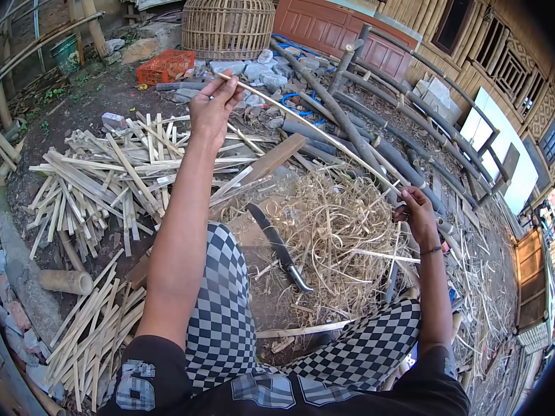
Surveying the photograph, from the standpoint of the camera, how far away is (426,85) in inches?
76.96

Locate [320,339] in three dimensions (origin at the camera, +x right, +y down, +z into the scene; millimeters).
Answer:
(159, 463, 641)

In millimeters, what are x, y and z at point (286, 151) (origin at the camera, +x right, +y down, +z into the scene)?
(43, -261, 963)

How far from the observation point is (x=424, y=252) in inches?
15.19

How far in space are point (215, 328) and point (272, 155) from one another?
0.760 m

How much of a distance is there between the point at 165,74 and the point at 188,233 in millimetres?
1317

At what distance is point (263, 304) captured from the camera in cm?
66.0

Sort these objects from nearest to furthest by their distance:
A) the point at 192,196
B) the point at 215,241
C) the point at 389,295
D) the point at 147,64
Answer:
1. the point at 192,196
2. the point at 215,241
3. the point at 389,295
4. the point at 147,64

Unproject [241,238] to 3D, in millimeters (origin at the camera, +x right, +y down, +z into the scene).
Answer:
(-128, 107, 748)

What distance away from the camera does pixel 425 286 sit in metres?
0.366

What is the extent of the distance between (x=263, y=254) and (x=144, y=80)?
149.7 cm

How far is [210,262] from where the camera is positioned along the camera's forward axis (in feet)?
1.103

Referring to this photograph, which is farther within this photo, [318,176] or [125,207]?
[318,176]

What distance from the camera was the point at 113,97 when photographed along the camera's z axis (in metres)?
0.931

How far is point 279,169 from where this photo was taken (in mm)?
964

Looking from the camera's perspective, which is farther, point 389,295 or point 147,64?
point 147,64

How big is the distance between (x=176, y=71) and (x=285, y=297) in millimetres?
1550

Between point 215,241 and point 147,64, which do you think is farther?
point 147,64

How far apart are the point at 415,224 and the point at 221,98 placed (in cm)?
46.8

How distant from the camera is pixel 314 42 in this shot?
6.793 ft

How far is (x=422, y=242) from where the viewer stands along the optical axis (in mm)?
390

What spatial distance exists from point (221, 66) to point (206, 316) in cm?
167.8

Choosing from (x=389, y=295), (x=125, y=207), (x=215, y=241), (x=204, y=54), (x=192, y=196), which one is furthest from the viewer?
(x=204, y=54)
